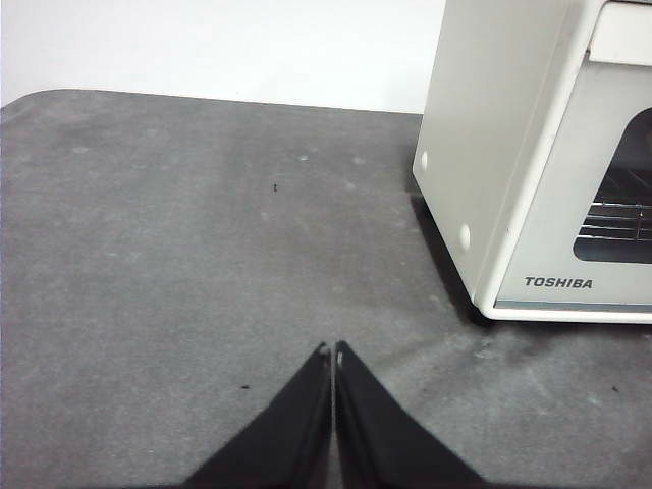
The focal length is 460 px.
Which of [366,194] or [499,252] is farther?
[366,194]

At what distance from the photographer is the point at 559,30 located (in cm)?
20.2

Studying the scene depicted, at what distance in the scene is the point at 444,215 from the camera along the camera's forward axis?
342mm

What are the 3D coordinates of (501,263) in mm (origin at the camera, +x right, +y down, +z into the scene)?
(94, 10, 259)

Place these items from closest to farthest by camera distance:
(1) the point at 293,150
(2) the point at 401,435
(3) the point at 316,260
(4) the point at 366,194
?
(2) the point at 401,435 → (3) the point at 316,260 → (4) the point at 366,194 → (1) the point at 293,150

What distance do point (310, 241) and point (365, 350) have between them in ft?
0.41

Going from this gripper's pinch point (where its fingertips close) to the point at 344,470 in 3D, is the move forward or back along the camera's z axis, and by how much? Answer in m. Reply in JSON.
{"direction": "back", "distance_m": 0.023}

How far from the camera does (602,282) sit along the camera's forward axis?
0.893ft

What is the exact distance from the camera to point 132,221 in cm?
38.1

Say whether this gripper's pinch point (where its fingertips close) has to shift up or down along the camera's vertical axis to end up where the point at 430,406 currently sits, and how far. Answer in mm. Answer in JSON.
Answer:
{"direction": "down", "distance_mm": 59}

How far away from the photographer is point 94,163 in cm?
46.3

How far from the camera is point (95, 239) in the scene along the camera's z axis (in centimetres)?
35.5

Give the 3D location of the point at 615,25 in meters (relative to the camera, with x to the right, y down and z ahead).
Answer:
(0.116, -0.090, 0.190)

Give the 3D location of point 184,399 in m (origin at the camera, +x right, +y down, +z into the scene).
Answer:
(-0.078, 0.081, 0.243)

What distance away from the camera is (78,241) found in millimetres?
351

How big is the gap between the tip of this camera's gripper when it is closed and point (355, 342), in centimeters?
16.8

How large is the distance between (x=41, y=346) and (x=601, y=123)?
0.32 m

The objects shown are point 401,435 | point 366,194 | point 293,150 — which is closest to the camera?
point 401,435

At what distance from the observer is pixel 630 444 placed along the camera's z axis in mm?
244

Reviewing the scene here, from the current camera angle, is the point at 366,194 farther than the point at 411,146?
No

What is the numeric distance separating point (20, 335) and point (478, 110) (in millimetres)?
304

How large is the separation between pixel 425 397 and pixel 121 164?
0.38 meters

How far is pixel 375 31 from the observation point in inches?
24.65

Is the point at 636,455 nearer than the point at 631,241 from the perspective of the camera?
Yes

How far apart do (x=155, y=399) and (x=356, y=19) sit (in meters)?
0.55

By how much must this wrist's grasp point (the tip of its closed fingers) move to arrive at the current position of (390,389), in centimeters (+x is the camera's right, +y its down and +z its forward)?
(3.1, 5.2, 13.7)

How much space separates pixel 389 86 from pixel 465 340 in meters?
0.47
